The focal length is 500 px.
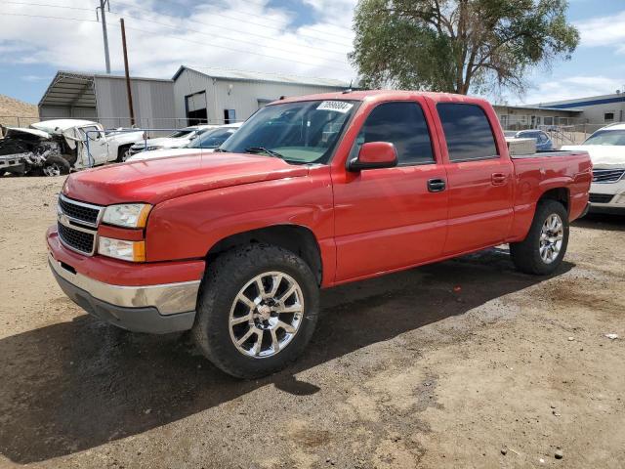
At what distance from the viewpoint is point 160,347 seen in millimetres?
3775

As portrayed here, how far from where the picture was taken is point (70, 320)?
14.1 feet

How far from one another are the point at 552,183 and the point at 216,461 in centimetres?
443

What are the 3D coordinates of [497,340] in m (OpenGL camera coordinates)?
(1.42, -0.81, -3.81)

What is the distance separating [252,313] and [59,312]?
2.32 meters

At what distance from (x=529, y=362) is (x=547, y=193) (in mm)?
2644

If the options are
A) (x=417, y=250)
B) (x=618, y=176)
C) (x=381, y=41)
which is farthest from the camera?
(x=381, y=41)

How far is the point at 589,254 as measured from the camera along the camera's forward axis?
6543 millimetres

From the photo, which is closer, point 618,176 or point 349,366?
point 349,366

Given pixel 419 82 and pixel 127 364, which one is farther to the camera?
pixel 419 82

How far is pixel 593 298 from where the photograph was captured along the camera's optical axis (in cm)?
477

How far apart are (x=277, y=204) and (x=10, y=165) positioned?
1573 centimetres

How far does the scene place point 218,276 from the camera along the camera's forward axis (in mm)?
2998

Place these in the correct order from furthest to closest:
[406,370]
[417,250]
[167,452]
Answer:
1. [417,250]
2. [406,370]
3. [167,452]

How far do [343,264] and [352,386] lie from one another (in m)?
0.87

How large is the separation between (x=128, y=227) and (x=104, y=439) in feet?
3.76

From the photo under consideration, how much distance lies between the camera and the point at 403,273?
5695mm

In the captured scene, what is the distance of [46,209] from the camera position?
10.1m

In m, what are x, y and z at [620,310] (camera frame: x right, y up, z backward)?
(2.74, -0.67, -4.44)

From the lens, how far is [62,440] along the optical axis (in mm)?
2662

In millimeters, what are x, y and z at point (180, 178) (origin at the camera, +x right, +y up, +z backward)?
(-800, 339, -3012)

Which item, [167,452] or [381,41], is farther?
[381,41]

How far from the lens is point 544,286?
16.9 ft
